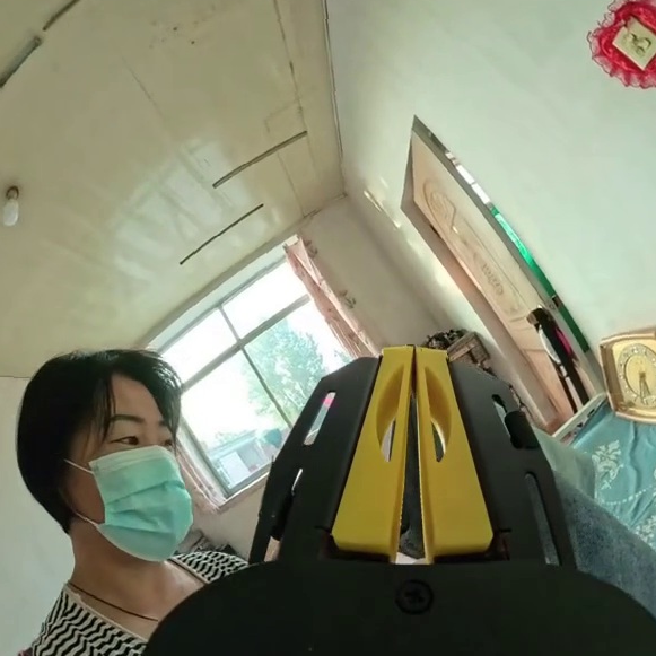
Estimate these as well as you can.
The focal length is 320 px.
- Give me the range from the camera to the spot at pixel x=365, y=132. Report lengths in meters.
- The spot at pixel x=365, y=132 sits about 2.2 m away.
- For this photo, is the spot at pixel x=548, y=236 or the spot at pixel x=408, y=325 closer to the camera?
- The spot at pixel x=548, y=236 is nearer.
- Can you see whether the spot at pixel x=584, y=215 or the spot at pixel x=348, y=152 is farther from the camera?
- That's the spot at pixel x=348, y=152.
